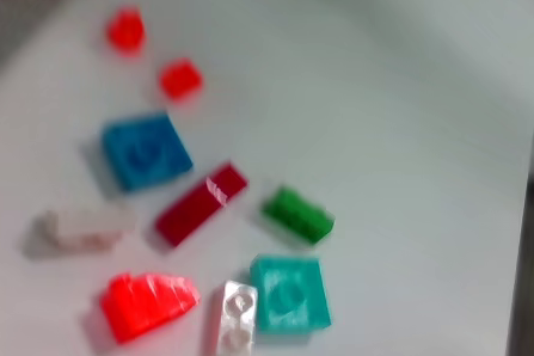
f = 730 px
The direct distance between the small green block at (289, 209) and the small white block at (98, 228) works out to 94 mm.
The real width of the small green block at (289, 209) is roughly 15 mm.
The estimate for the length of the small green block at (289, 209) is 31 mm.
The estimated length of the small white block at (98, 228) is 34 mm.
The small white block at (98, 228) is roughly 16 mm across.
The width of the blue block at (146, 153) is 34 mm.
